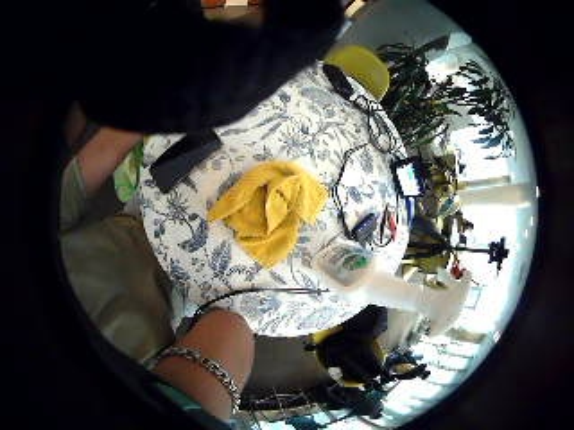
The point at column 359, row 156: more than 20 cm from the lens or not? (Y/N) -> Y
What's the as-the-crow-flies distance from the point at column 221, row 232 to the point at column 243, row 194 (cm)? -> 8.3 cm
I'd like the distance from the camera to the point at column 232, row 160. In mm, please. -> 238 mm
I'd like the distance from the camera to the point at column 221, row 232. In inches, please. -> 8.9 in
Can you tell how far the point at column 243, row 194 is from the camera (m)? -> 0.211 m
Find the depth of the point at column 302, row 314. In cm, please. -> 27.1 cm
